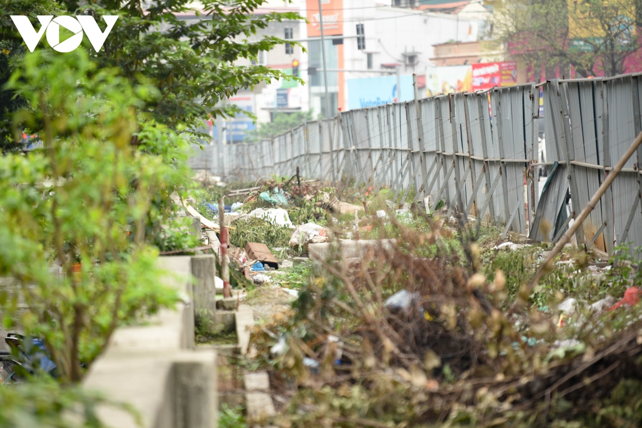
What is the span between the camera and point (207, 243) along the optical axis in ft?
78.7

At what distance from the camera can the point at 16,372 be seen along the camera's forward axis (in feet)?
51.8

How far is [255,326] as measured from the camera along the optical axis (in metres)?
12.7

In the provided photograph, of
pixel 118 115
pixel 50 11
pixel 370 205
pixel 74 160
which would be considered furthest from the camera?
pixel 370 205

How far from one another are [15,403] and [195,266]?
7818 millimetres

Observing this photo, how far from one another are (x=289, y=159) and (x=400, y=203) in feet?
103

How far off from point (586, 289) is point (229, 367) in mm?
5053

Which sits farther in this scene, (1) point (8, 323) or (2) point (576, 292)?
(2) point (576, 292)

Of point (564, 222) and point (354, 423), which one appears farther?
point (564, 222)

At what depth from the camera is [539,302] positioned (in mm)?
15194

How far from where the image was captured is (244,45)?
692 inches

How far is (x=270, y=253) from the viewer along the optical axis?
2430 centimetres

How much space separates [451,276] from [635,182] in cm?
601

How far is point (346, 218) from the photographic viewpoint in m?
22.8

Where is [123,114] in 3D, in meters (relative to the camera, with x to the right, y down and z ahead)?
(-1.15, -0.58, 8.54)

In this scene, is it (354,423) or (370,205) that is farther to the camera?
(370,205)

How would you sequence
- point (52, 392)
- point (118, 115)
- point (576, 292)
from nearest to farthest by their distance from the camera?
point (52, 392), point (118, 115), point (576, 292)

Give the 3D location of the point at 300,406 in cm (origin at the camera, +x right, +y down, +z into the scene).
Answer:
(-13, 120, 917)

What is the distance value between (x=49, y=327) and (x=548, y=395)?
10.8 feet

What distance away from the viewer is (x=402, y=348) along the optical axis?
33.2 ft

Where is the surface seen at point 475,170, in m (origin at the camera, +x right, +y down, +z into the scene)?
(3.06, -0.86, 29.05)

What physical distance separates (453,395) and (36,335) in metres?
3.11

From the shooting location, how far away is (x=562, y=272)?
16.7 m
